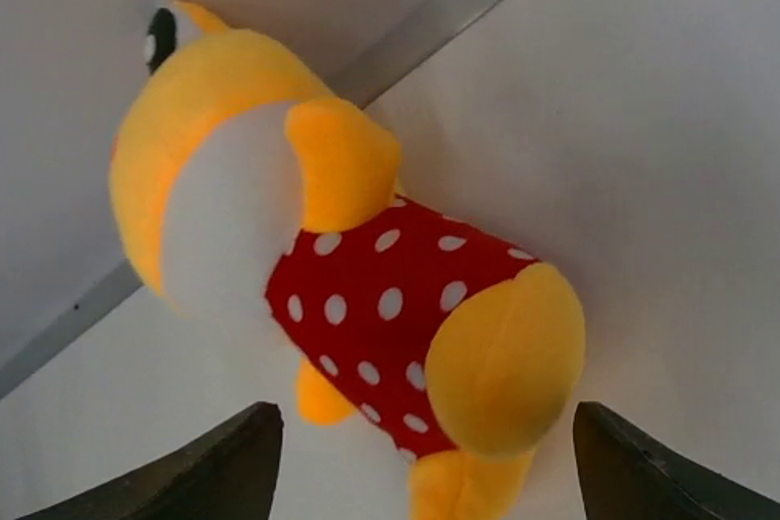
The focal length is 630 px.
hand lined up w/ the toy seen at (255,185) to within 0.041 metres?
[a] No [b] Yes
[a] No
